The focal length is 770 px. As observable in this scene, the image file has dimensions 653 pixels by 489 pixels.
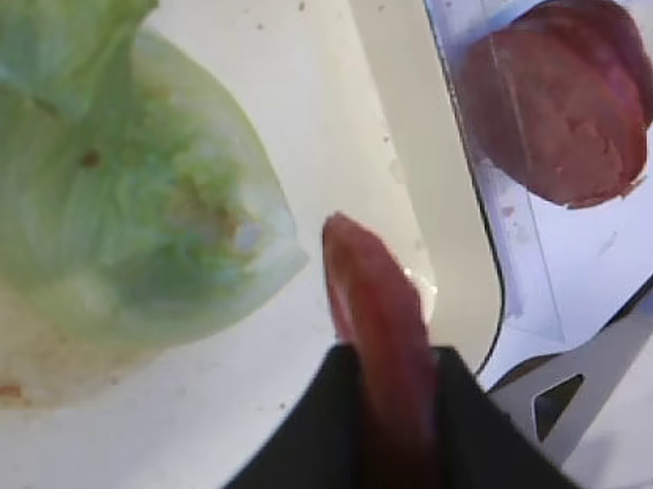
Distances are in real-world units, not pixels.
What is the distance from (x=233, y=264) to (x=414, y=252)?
9.0 centimetres

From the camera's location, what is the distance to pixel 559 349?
34.3 cm

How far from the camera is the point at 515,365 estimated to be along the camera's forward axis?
323 mm

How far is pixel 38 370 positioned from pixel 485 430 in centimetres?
12.9

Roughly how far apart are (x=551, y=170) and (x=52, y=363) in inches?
6.29

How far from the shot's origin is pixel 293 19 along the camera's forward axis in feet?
0.736

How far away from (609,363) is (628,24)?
29.1 cm

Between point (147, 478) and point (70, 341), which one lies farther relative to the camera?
point (147, 478)

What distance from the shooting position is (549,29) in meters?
0.231

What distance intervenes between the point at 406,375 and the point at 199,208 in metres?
0.098

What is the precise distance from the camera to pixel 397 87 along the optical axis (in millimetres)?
242

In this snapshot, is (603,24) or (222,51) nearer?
(222,51)

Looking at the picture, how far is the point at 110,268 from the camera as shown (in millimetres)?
169

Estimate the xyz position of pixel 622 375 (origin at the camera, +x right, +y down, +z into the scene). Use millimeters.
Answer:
(185, 82, 472)

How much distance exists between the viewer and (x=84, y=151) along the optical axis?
159 millimetres

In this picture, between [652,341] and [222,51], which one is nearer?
[222,51]

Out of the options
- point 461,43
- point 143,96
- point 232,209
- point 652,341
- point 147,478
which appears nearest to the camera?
point 143,96

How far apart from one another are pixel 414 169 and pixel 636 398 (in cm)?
30.8

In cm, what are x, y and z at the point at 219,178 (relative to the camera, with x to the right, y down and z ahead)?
(-2.6, -1.6, 19.4)

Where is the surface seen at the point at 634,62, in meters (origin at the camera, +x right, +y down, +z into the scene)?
(0.096, -0.057, 0.233)

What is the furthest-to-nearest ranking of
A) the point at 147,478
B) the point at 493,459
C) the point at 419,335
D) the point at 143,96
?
1. the point at 147,478
2. the point at 143,96
3. the point at 419,335
4. the point at 493,459

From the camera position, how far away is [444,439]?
0.089 metres

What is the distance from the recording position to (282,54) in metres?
0.224
